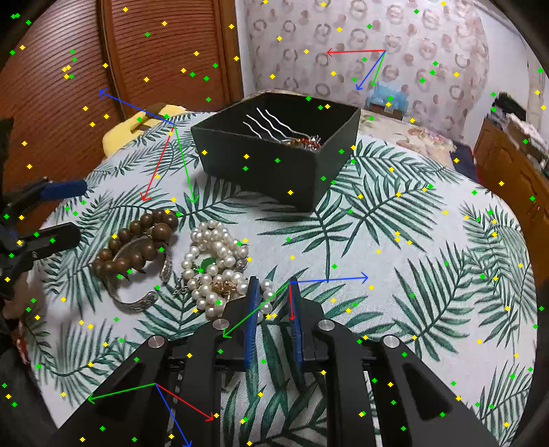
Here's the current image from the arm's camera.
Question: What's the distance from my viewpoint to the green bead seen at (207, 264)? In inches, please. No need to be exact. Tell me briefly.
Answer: Around 5 in.

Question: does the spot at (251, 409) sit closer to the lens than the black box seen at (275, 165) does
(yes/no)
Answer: Yes.

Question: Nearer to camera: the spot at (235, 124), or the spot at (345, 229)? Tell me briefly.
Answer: That would be the spot at (345, 229).

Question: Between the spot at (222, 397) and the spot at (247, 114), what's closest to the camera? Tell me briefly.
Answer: The closer one is the spot at (222, 397).

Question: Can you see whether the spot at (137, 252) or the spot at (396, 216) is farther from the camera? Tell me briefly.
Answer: The spot at (396, 216), by depth.

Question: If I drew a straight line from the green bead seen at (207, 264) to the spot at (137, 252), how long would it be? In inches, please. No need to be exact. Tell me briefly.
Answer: Just about 2 in.

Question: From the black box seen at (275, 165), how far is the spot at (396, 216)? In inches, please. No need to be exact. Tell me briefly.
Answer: Straight line: 4 in.

